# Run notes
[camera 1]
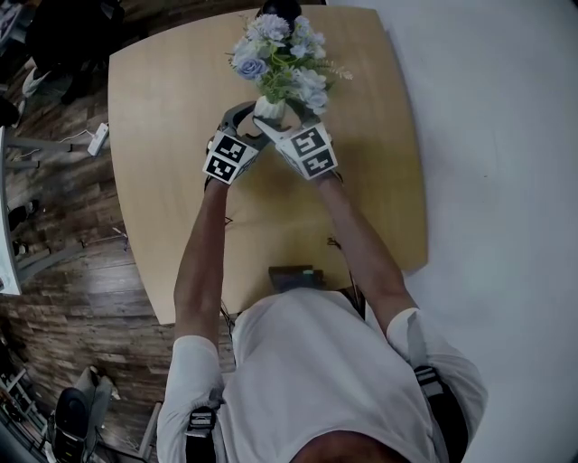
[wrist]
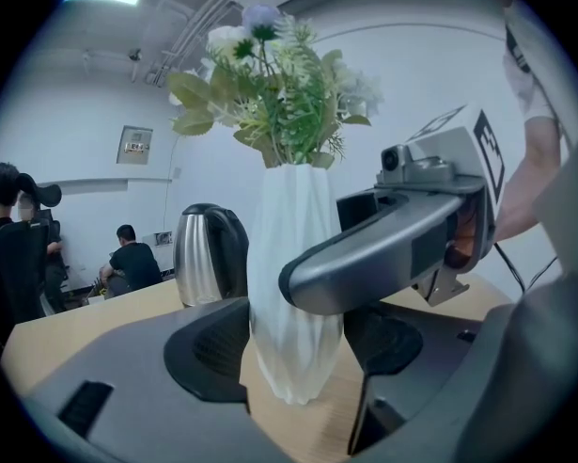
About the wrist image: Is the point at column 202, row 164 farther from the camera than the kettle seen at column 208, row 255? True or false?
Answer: true
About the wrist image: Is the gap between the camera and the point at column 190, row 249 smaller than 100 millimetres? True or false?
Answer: false
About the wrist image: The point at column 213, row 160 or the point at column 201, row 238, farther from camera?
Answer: point at column 213, row 160
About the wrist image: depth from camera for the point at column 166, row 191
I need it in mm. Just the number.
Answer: 1700
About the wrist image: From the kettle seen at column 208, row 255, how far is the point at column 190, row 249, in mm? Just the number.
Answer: 38
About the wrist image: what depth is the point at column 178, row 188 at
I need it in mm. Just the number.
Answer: 1792
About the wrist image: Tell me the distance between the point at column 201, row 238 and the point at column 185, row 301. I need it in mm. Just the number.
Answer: 141
